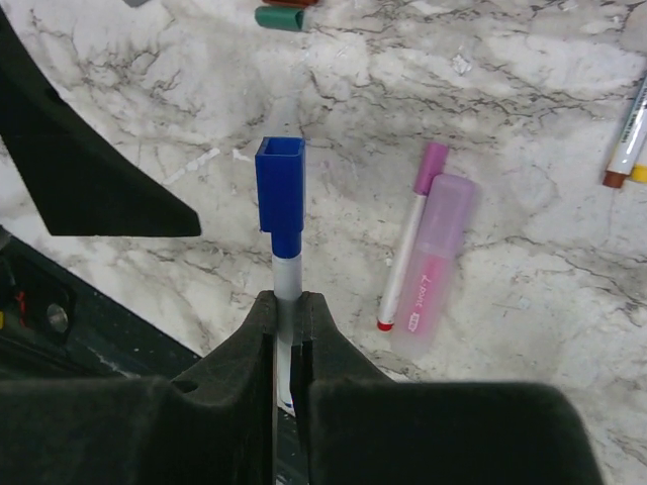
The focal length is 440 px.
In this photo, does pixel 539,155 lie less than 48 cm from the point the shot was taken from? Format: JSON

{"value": true}

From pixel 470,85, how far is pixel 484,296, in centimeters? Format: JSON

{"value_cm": 12.3}

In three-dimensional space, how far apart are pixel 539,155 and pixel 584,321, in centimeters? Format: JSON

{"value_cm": 9.7}

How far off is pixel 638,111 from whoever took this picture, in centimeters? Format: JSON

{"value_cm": 20.9}

